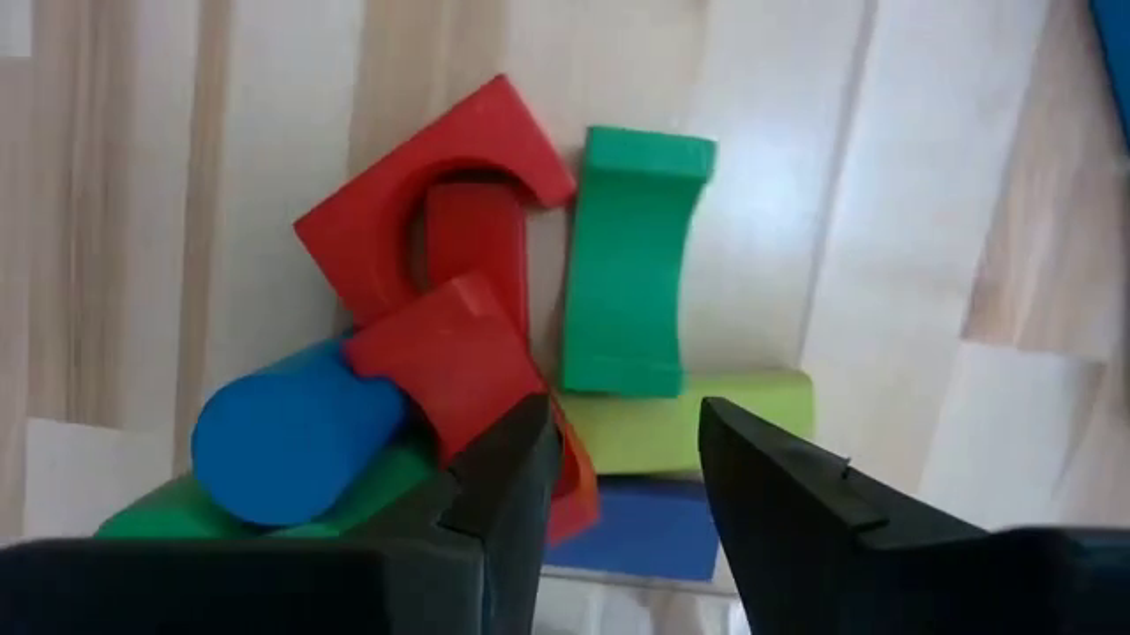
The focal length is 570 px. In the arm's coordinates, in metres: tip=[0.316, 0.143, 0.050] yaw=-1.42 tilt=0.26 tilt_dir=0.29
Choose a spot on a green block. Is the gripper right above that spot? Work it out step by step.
Green block: pixel (645, 168)
Going straight down, the gripper lands at: (622, 389)
Gap right in the picture: about 0.004 m
Gap up in the picture: about 0.050 m
Picture right, in the arm's axes = (cos(yaw), sin(yaw)) = (cos(-1.42), sin(-1.42)) = (0.150, -0.989)
Picture up, in the arm's axes = (-sin(yaw), cos(yaw)) = (0.989, 0.150)
Move = gap right * picture right + gap up * picture up = 0.004 * (0.150, -0.989) + 0.050 * (0.989, 0.150) = (0.050, 0.004) m
New position = tip + move = (0.316, 0.143) + (0.050, 0.004) = (0.366, 0.147) m
Distance to move = sqrt(0.050^2 + 0.004^2) = 0.050 m
Lined up (within 0.02 m)? 0.050 >= 0.02, so no
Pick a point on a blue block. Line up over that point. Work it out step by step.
Blue block: pixel (295, 424)
Going straight down, the gripper lands at: (622, 389)
Gap right in the picture: about -0.063 m
Gap up in the picture: about -0.001 m
Picture right, in the arm's axes = (cos(yaw), sin(yaw)) = (cos(-1.42), sin(-1.42)) = (0.150, -0.989)
Picture up, in the arm's axes = (-sin(yaw), cos(yaw)) = (0.989, 0.150)
Move = gap right * picture right + gap up * picture up = -0.063 * (0.150, -0.989) + (-0.001) * (0.989, 0.150) = (-0.010, 0.062) m
New position = tip + move = (0.316, 0.143) + (-0.010, 0.062) = (0.306, 0.205) m
Distance to move = sqrt((-0.010)^2 + 0.062^2) = 0.063 m
Lined up to begin with (within 0.02 m)? 0.063 >= 0.02, so no
